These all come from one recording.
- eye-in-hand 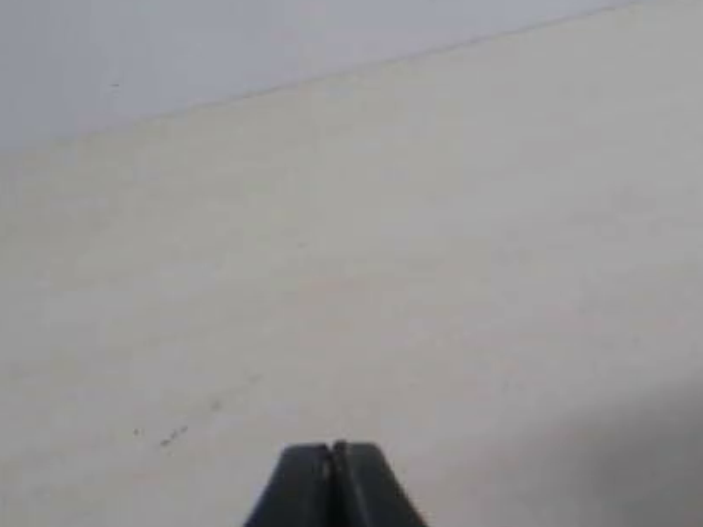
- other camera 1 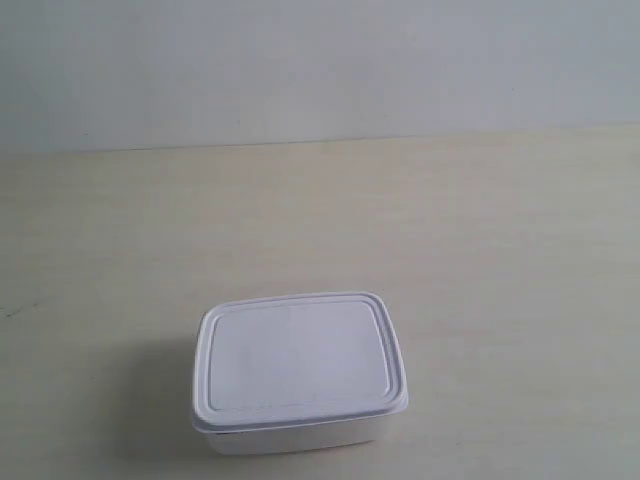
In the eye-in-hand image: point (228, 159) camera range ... 23.3 inches
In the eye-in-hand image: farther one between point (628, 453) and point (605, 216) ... point (605, 216)
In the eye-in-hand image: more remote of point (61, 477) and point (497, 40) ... point (497, 40)
